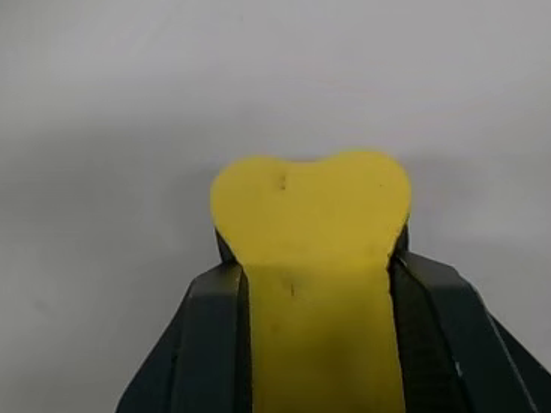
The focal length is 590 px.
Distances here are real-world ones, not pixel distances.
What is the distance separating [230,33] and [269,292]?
81 mm

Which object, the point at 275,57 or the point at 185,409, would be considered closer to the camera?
the point at 185,409

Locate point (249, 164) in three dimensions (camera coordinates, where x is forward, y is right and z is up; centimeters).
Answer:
(10.3, -0.4, 0.7)

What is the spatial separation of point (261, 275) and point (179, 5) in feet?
0.294

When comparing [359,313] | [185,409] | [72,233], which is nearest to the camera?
[185,409]

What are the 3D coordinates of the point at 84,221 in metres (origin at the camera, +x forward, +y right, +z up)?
(0.122, -0.040, -0.003)

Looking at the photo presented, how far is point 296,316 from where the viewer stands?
0.293 feet

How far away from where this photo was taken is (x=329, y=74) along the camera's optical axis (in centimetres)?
14.3

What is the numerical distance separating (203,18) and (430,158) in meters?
0.067

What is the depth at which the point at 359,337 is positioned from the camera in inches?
3.46

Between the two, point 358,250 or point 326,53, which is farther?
point 326,53

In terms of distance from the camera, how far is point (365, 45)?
148 millimetres

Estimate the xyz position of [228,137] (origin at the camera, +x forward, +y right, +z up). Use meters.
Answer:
(0.134, -0.010, 0.015)

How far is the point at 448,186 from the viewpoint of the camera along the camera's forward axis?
0.127 meters

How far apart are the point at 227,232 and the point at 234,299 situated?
20mm

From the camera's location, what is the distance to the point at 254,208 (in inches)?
3.90

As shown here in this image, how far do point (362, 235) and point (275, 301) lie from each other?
0.018m

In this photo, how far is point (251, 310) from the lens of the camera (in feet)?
0.295

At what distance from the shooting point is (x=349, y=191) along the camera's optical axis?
100mm

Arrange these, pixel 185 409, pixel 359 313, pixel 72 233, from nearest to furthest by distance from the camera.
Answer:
pixel 185 409 → pixel 359 313 → pixel 72 233

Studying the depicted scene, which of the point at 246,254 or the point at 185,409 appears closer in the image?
the point at 185,409

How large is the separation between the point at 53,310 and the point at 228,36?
7.8cm

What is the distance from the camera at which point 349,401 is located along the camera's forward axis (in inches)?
3.32
